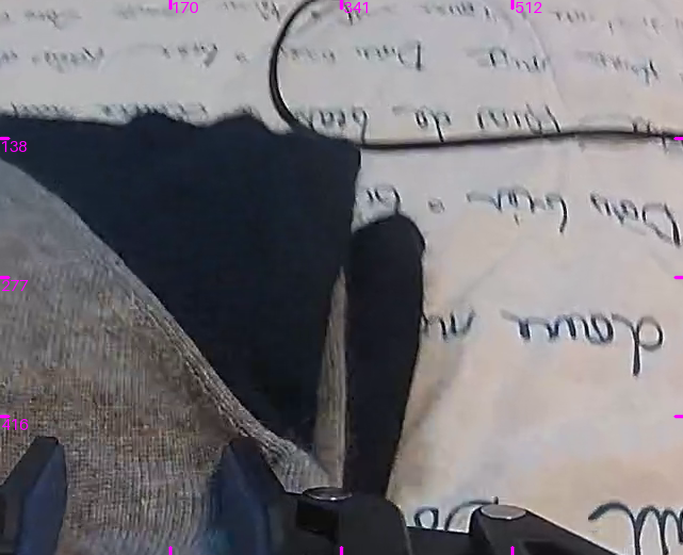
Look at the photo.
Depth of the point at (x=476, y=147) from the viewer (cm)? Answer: About 30.8 centimetres.
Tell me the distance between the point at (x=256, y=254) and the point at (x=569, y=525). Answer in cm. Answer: About 10.2 centimetres.
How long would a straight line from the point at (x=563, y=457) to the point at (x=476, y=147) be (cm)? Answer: About 15.2 centimetres.
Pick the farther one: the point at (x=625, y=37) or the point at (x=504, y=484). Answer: The point at (x=625, y=37).
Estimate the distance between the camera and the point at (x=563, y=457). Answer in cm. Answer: About 18.9 centimetres.
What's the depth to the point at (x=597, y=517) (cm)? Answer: About 17.5 centimetres.
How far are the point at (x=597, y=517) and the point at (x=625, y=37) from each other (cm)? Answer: About 31.1 centimetres.
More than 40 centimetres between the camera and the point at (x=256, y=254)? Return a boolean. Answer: False
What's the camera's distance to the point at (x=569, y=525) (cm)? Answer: About 17.3 centimetres.
